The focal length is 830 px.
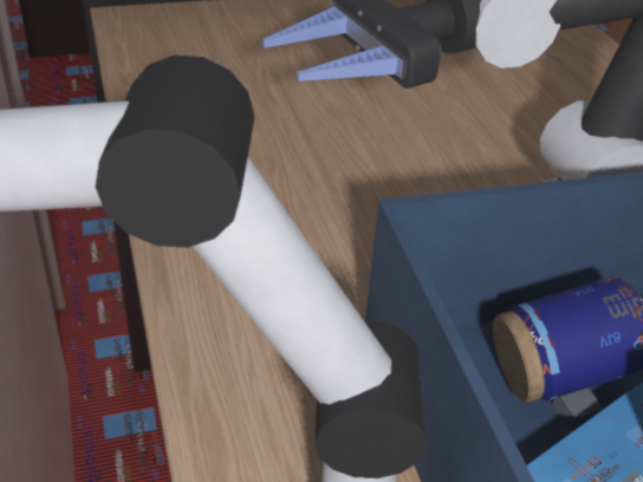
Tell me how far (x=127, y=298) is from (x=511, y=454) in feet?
4.704

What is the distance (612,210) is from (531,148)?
35.2 cm

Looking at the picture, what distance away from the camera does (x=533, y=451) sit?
73.2 cm

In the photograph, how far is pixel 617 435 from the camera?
69.9 cm

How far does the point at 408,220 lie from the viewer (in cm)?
74.5

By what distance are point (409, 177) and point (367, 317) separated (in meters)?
0.301

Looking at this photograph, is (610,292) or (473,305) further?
(473,305)

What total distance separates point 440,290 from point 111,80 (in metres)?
0.661

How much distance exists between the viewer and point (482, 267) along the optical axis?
806 mm

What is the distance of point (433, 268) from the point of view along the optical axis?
0.791 meters

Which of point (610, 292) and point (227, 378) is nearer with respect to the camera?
point (610, 292)

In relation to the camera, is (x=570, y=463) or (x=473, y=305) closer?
(x=570, y=463)

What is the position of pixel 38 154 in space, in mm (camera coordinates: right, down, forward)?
(-136, -42, 400)

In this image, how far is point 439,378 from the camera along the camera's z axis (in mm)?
631

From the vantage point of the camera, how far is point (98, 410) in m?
1.900

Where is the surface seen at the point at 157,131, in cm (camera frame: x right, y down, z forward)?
(-7.3, -4.9, 36.8)

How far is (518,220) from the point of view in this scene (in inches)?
30.62
